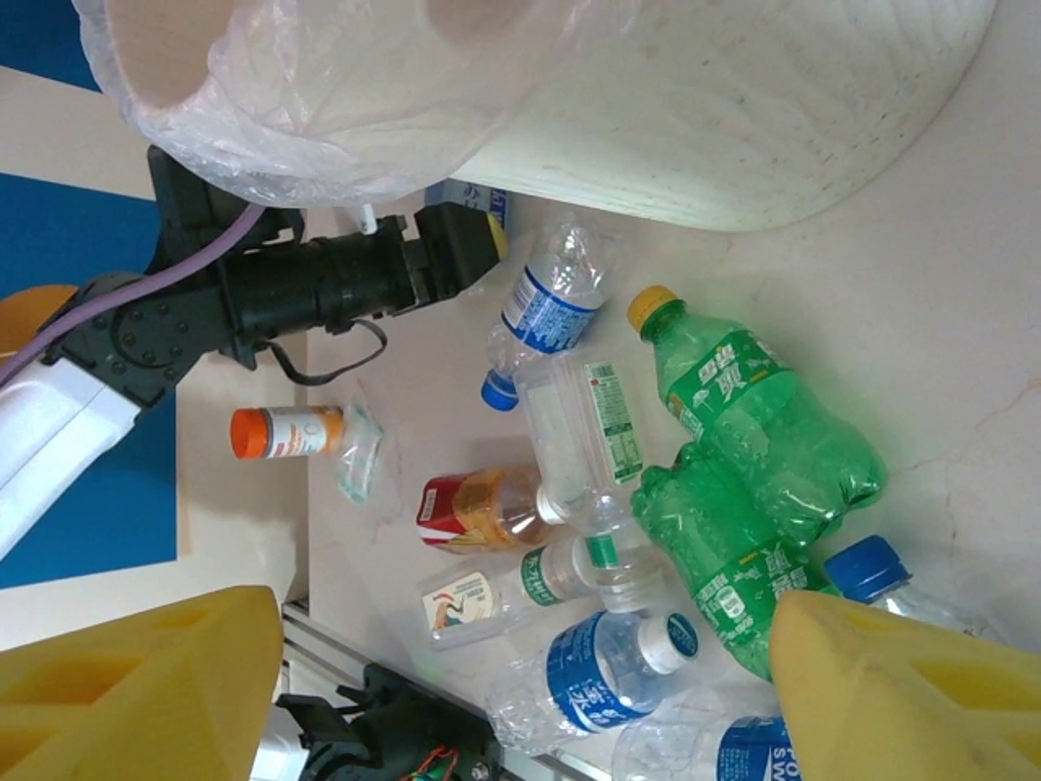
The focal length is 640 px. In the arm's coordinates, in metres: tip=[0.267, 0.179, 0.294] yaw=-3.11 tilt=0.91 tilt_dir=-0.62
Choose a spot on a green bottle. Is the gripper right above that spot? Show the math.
Green bottle: at (807, 467)
Where the gripper would land: (966, 481)
Offset right in the picture ≈ -0.050 m
Offset up in the picture ≈ 0.007 m
Picture right, in the arm's axes = (cos(yaw), sin(yaw)) = (cos(-3.11), sin(-3.11)) = (-1.000, -0.032)
Picture up, in the arm's axes = (-sin(yaw), cos(yaw)) = (0.032, -1.000)
Move = offset right × picture right + offset up × picture up = -0.050 × (-1.000, -0.032) + 0.007 × (0.032, -1.000) = (0.050, -0.005) m
Target = tip + move = (0.267, 0.179) + (0.050, -0.005) = (0.317, 0.174) m
Distance to move = √(0.050² + (-0.005)²) = 0.050 m
Lined up (within 0.02 m)? 0.050 ≥ 0.02, so no
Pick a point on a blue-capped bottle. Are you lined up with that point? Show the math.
Blue-capped bottle: at (561, 288)
Where the gripper would land: (966, 481)
Offset right in the picture ≈ -0.204 m
Offset up in the picture ≈ 0.108 m
Picture right, in the arm's axes = (cos(yaw), sin(yaw)) = (cos(-3.11), sin(-3.11)) = (-1.000, -0.032)
Picture up, in the arm's axes = (-sin(yaw), cos(yaw)) = (0.032, -1.000)
Move = offset right × picture right + offset up × picture up = -0.204 × (-1.000, -0.032) + 0.108 × (0.032, -1.000) = (0.207, -0.101) m
Target = tip + move = (0.267, 0.179) + (0.207, -0.101) = (0.474, 0.078) m
Distance to move = √(0.207² + (-0.101)²) = 0.230 m
Lined up (within 0.02 m)? 0.230 ≥ 0.02, so no
